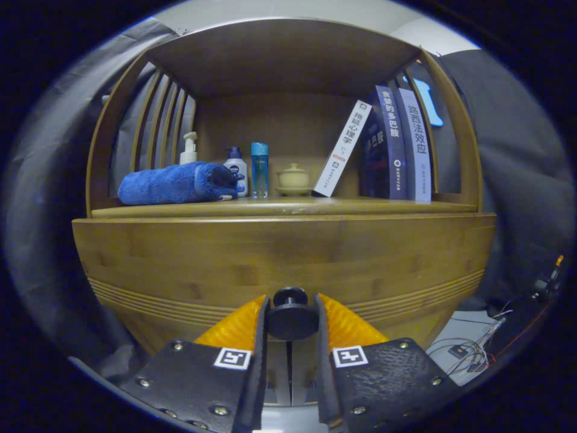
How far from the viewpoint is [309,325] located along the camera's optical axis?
0.12 meters

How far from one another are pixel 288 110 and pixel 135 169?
1.446 ft

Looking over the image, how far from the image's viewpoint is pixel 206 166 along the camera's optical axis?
0.799 ft

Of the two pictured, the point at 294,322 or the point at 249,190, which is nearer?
the point at 294,322

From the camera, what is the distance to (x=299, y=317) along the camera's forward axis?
0.396 feet

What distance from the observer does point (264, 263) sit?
163mm

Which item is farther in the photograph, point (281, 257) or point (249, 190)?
point (249, 190)

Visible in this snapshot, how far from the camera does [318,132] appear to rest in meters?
0.51

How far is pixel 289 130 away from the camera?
0.51 meters

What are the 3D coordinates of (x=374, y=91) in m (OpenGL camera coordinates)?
(0.173, 0.300, -0.297)

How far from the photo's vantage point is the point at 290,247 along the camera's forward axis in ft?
0.53

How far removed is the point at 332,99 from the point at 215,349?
66.5 cm

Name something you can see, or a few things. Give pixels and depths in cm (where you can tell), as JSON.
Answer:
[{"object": "clear blue bottle", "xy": [259, 170]}, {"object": "dark round knob", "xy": [290, 317], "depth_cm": 12.1}, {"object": "blue cap", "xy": [234, 153], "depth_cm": 45.0}, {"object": "pump bottle", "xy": [189, 149], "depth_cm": 40.5}, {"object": "bamboo cabinet", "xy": [283, 252], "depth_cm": 16.2}]

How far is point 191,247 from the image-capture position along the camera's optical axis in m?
0.16

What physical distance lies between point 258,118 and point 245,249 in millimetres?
495

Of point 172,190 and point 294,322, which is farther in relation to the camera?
point 172,190

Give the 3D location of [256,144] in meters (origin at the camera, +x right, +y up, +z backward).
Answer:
(-0.075, 0.193, -0.425)

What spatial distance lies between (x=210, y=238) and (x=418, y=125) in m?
0.38
